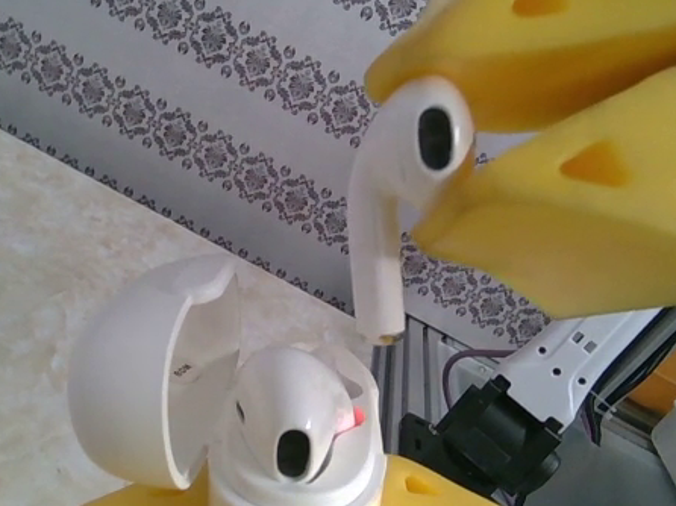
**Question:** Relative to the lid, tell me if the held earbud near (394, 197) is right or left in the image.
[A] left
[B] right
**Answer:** B

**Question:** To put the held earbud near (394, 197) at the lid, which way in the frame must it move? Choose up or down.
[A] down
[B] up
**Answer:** A

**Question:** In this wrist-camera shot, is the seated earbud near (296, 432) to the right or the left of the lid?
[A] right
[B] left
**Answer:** A

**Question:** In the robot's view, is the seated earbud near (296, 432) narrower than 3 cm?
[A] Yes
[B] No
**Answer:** A

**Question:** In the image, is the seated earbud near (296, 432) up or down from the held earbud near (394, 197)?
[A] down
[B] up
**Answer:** A

